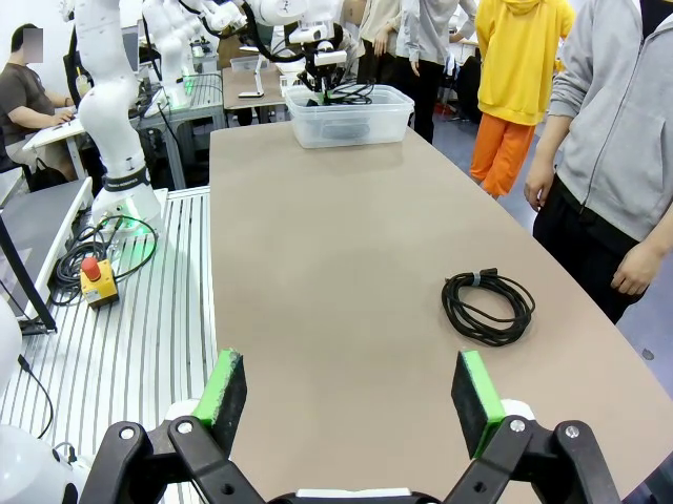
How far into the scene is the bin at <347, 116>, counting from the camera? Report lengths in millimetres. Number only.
902
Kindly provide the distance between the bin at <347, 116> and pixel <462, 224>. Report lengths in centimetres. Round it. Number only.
41
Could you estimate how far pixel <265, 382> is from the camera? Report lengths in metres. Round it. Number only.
0.44
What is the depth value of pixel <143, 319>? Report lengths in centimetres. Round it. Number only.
69
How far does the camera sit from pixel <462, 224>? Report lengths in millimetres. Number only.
707
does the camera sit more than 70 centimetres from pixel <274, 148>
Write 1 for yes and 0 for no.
1
